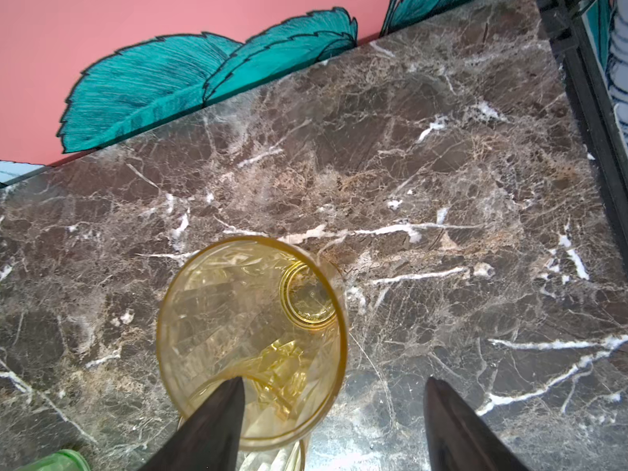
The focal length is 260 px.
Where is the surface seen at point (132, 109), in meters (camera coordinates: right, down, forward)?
(-0.182, -0.118, 0.284)

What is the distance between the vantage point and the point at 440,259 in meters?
0.226

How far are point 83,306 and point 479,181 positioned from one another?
411 mm

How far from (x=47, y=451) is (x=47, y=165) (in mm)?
293

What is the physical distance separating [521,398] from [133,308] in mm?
371

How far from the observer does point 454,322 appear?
0.220 metres

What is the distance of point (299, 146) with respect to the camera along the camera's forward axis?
0.843ft

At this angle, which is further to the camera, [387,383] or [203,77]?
[203,77]

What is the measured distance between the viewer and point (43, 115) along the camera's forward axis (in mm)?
267

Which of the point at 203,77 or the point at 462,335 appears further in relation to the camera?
the point at 203,77

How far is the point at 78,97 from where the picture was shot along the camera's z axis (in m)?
0.257

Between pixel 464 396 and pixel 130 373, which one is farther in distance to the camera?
pixel 130 373

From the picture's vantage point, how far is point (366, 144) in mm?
244

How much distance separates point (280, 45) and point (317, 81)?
0.143 ft

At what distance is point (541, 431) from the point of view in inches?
7.94

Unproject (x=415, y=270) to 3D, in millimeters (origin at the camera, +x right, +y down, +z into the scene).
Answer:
(91, 30, 230)

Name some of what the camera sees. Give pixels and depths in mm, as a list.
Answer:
- worktop [447,163]: 229 mm

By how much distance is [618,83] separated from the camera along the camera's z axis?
241 mm
